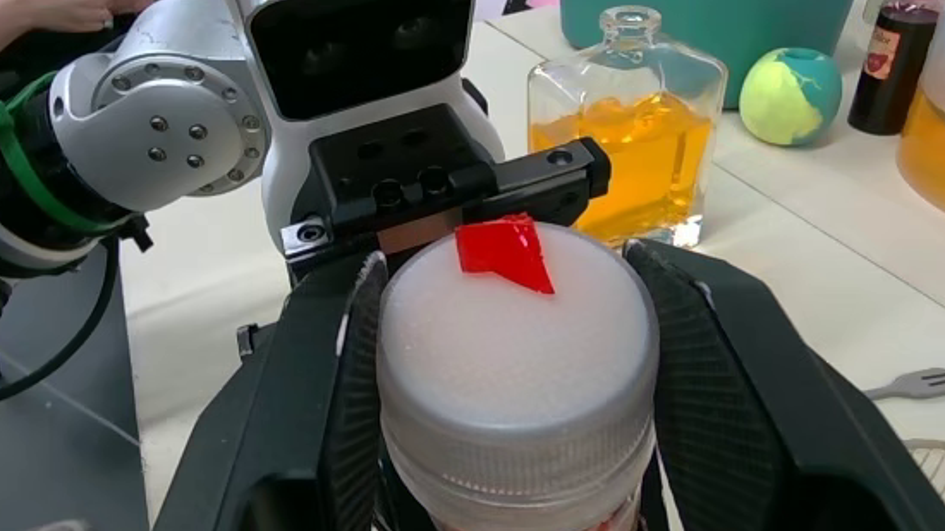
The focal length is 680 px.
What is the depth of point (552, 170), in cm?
15.1
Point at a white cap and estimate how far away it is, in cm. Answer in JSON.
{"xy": [516, 389], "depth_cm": 7.8}
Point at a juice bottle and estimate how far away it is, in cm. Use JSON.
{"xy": [645, 95], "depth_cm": 34.2}
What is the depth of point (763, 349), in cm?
6.7
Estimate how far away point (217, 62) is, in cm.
20.6
